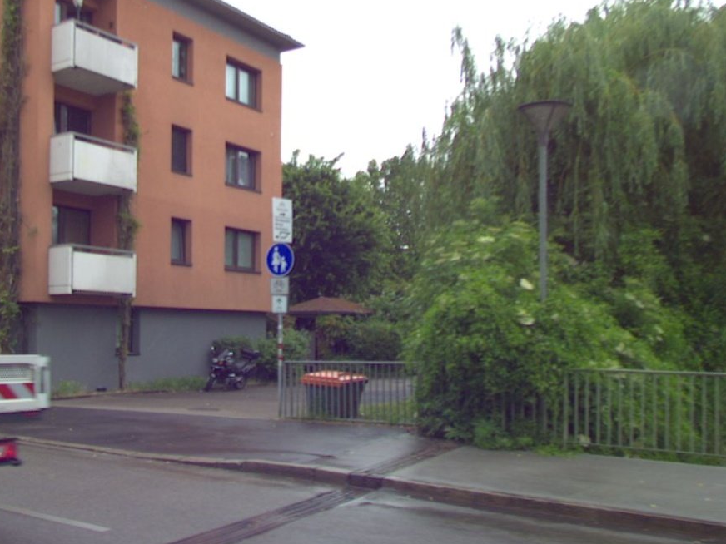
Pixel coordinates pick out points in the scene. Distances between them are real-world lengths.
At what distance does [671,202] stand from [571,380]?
4.93 meters

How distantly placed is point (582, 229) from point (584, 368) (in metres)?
3.76

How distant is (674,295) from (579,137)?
289 cm

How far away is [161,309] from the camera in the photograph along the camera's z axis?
2371cm

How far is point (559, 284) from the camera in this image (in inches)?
463

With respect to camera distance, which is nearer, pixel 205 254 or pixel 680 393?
pixel 680 393

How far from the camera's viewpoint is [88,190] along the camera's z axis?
2106 cm

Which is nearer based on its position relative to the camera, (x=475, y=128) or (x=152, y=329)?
(x=475, y=128)

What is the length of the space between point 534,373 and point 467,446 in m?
1.25

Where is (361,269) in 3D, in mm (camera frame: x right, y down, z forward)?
(-174, -135, 44130)

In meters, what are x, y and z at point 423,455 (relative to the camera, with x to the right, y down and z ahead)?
(0.79, 2.44, 11.65)

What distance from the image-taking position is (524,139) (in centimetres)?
1440

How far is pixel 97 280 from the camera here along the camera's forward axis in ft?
66.8

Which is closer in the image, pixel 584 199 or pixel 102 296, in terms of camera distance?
pixel 584 199

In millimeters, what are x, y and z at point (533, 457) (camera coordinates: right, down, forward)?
(2029, 2224, 10664)

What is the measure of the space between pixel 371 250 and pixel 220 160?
16988 millimetres

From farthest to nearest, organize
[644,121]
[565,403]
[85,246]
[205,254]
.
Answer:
[205,254]
[85,246]
[644,121]
[565,403]

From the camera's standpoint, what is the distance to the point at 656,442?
1202 cm

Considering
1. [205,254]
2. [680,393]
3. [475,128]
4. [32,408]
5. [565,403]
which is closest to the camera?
[32,408]

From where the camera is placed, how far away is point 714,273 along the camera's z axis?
1436 centimetres

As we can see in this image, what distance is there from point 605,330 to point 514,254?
161 centimetres

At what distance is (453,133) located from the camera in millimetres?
16424

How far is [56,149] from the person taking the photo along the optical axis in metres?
20.0
